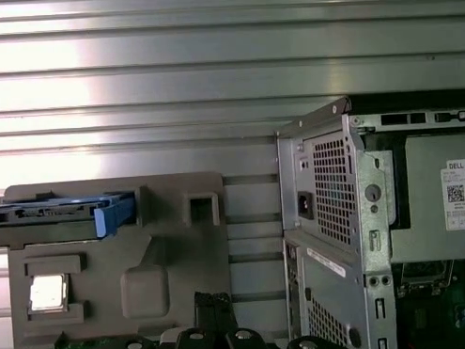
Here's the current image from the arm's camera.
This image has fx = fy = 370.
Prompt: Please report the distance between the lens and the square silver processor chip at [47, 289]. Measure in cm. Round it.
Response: Roughly 36 cm

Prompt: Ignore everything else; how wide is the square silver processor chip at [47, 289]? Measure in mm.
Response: Roughly 35 mm

